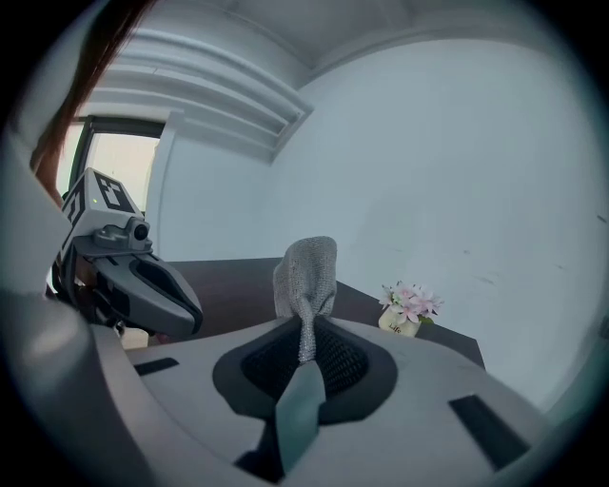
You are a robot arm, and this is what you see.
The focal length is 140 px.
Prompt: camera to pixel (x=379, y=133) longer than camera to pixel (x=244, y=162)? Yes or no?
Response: No.

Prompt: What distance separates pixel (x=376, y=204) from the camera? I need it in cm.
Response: ~66.7 cm.

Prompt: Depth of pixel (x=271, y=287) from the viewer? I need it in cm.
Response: ~58.7 cm.

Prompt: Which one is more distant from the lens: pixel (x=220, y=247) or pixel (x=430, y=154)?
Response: Pixel (x=220, y=247).

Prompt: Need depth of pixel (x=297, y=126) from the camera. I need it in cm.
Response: ~116.2 cm.

